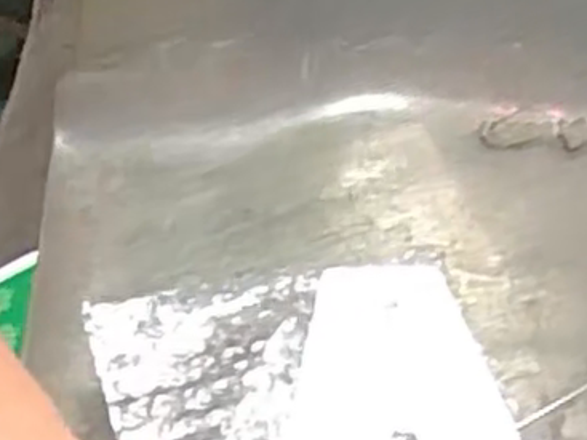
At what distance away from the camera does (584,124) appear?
1.017ft

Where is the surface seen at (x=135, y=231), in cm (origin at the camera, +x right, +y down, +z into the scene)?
(-4.4, 0.3, 28.9)

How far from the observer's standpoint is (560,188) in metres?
0.298

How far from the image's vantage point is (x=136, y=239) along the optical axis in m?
0.288

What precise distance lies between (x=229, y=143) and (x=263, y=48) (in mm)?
42

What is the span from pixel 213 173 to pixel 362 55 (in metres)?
0.063

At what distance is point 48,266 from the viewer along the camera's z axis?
0.929ft

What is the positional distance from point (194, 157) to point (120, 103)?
28 millimetres

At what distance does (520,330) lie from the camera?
0.268 m

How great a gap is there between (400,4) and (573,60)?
0.194ft

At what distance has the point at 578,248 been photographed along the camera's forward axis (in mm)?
283

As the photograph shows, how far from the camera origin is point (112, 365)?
0.243 metres

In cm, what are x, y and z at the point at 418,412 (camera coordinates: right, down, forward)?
(2.8, 4.2, 23.8)

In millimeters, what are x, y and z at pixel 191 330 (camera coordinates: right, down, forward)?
(-24, 26, 252)

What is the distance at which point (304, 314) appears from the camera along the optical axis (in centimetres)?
25.6

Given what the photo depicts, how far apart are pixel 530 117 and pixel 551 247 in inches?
1.80

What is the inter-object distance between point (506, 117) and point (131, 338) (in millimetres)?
133

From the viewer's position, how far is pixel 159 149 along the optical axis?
299 millimetres
